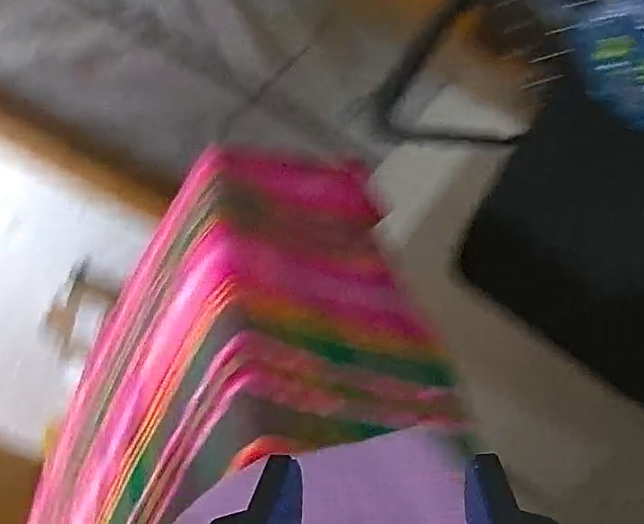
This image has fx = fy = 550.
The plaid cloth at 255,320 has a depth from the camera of 28.9 cm.
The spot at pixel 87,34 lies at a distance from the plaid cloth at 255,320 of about 159.7 cm.
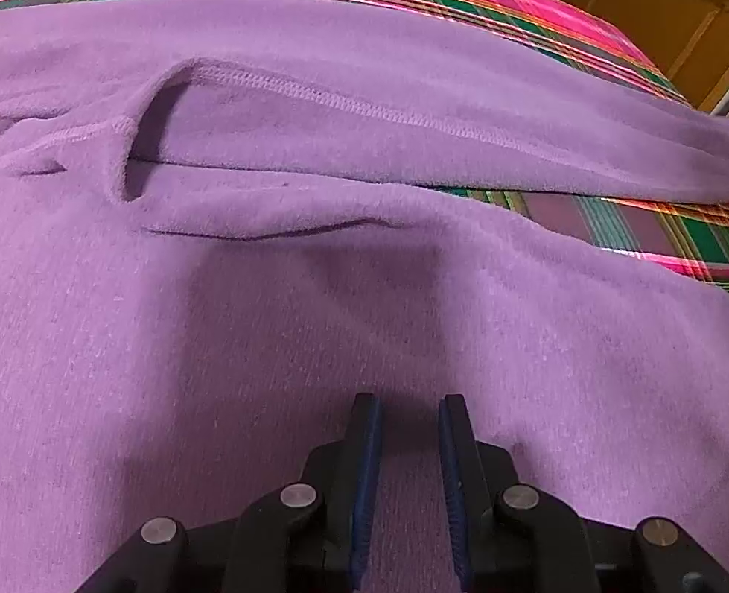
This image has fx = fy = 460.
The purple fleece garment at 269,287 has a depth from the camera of 13.9 cm.
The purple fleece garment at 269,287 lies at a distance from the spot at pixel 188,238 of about 3.2 cm.
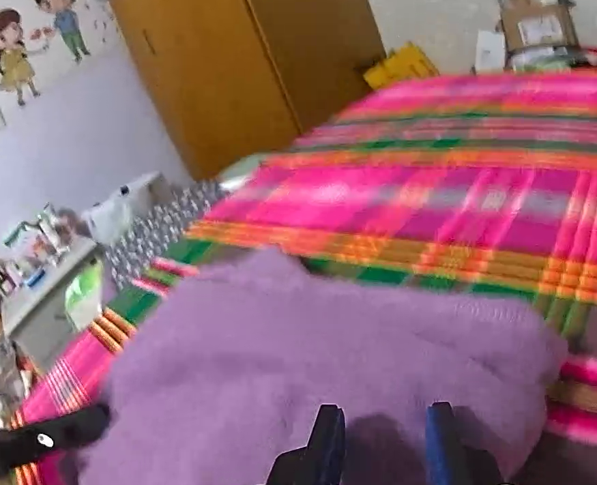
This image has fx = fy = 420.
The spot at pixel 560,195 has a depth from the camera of 24.3 cm.
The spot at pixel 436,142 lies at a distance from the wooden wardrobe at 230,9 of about 100.9 cm.
